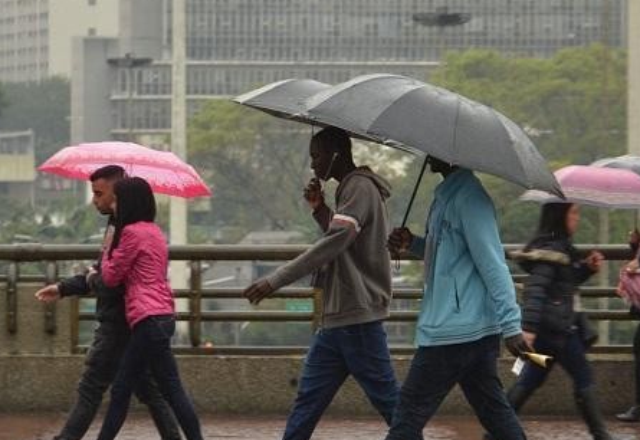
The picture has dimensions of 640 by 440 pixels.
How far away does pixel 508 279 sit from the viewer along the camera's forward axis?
899 centimetres

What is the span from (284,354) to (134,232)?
3421 millimetres

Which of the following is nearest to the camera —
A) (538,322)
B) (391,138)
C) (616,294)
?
(391,138)

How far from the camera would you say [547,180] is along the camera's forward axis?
893 centimetres

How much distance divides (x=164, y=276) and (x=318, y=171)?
3.53 feet

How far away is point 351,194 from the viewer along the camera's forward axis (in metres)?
9.44

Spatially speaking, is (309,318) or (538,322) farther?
(309,318)

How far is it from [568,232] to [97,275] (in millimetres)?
2533

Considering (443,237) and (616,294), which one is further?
(616,294)

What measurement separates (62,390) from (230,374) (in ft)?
3.42

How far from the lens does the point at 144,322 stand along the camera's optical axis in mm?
10138

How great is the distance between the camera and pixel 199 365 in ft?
43.1

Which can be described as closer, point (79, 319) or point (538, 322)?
point (538, 322)

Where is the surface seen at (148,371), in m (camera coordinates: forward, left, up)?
(10.64, 0.86, -0.76)

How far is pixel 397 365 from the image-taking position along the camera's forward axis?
1319 cm

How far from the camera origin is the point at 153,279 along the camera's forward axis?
10.1 metres

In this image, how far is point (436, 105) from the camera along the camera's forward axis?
8.94m

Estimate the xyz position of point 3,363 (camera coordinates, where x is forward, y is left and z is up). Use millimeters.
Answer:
(13094, 1953, -883)

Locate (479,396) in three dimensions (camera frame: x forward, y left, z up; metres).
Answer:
(9.35, -0.70, -0.78)

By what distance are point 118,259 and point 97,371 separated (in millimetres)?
622

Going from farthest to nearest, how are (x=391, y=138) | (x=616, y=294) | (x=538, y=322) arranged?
(x=616, y=294) → (x=538, y=322) → (x=391, y=138)

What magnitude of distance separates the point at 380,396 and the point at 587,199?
2326 millimetres

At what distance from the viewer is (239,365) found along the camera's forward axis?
13.1 metres
